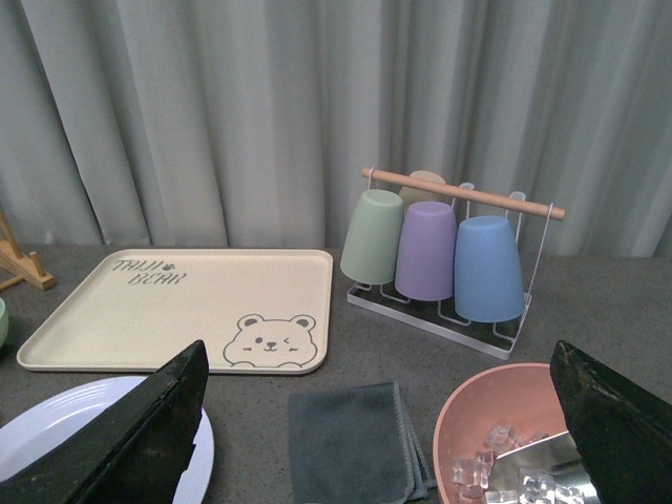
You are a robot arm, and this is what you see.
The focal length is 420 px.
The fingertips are 0.299 metres off the table.
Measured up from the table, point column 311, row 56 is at 0.313 metres.
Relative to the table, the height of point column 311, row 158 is 0.162 metres.
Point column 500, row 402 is 0.066 metres above the table.
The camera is 0.369 metres above the table.
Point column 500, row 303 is 0.089 metres above the table.
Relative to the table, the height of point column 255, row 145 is 0.188 metres.
